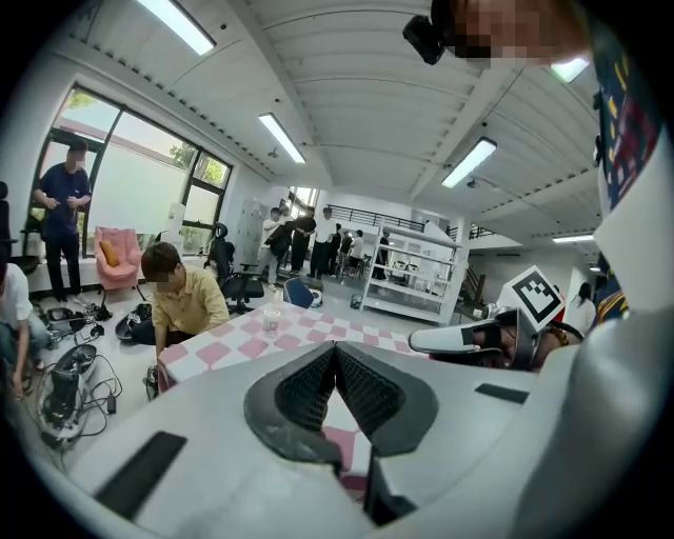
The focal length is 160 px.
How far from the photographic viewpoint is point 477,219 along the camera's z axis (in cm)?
327.9

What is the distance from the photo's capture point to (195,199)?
7.970 ft

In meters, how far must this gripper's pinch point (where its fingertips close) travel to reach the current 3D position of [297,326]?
0.540

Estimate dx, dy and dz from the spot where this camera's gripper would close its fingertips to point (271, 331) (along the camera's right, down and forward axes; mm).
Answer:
(-215, 150, 361)

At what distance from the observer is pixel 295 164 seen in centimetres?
335.4

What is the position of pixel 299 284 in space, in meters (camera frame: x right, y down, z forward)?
(-0.299, 0.140, 1.293)

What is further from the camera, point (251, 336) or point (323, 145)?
point (323, 145)

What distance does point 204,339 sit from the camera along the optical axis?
13.92 inches

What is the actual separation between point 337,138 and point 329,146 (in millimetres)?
212

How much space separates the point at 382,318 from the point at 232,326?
3.119 meters

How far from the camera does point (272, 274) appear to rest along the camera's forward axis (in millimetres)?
3386

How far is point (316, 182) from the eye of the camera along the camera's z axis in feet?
13.141

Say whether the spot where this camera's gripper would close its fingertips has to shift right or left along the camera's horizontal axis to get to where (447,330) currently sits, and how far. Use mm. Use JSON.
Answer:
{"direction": "right", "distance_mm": 106}

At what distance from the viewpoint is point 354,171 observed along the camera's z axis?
3234 mm

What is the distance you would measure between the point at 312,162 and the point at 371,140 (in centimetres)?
154.3

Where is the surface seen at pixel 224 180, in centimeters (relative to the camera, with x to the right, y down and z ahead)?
(-254.1, -201.2, 293.7)

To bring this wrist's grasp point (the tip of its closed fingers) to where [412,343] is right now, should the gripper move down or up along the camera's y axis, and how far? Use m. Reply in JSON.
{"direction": "down", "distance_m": 0.028}

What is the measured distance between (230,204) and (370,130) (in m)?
3.238

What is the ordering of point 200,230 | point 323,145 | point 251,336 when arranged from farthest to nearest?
1. point 200,230
2. point 323,145
3. point 251,336

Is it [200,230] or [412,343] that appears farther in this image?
[200,230]

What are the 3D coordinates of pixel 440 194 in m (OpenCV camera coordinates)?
(2.473, -1.741, 3.145)

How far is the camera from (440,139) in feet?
5.230

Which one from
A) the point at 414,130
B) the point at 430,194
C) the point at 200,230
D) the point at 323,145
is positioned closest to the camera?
the point at 414,130

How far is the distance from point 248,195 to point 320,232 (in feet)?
6.980

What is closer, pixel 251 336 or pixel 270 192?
pixel 251 336

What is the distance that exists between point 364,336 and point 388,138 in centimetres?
269.3

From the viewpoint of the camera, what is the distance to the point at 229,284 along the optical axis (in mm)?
1650
